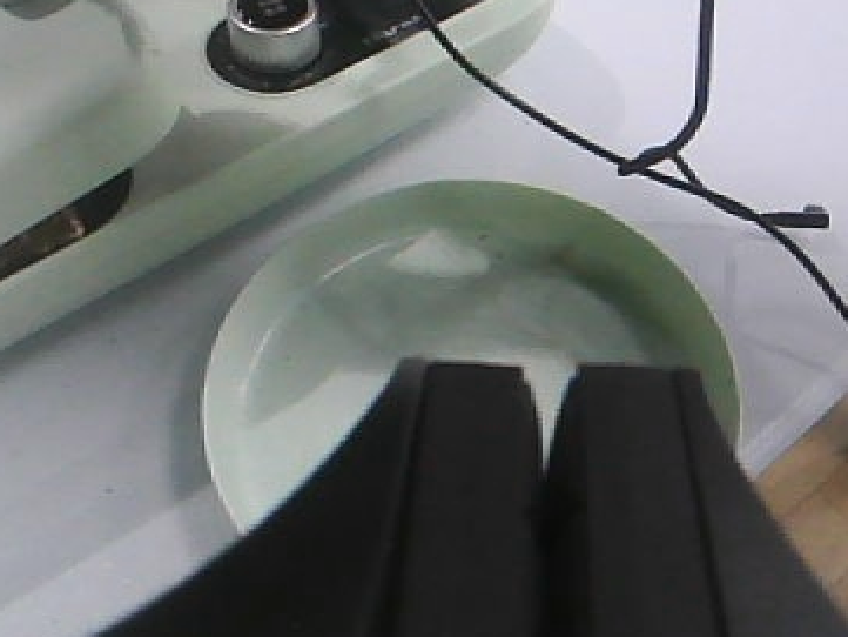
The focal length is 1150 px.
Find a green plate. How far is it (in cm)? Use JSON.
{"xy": [515, 273], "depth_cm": 45.2}
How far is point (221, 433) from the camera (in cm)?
38.1
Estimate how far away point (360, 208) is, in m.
0.443
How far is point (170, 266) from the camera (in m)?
0.440
